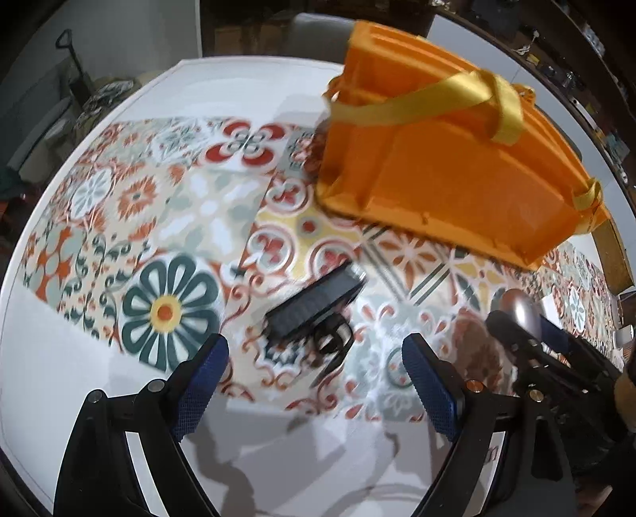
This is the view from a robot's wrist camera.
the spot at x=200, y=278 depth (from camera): 0.173m
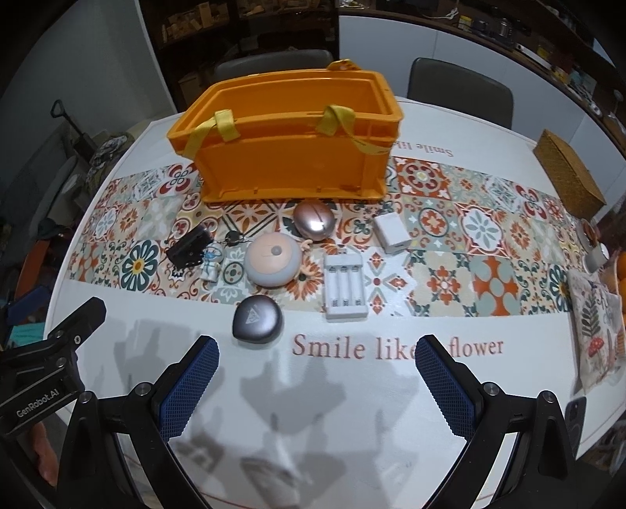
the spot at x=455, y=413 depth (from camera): 0.066m
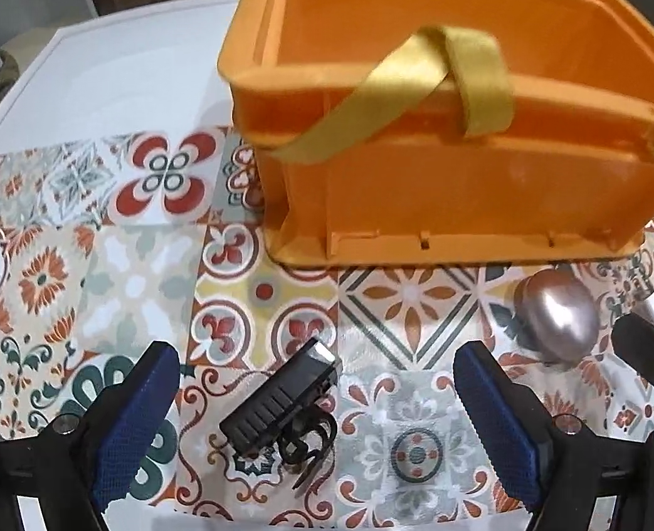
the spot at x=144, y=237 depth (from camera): 0.259m
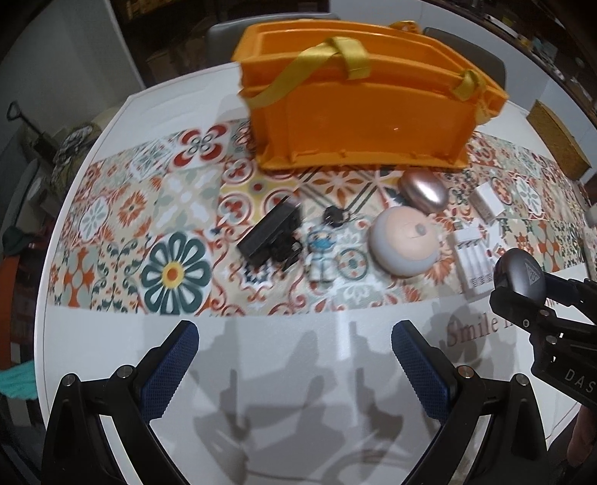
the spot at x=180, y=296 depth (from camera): 0.211m
